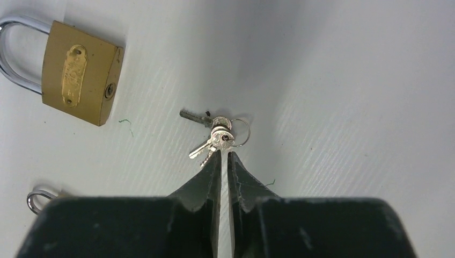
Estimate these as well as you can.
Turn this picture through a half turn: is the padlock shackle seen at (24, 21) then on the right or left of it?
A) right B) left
A
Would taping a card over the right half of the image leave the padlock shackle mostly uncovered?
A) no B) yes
B
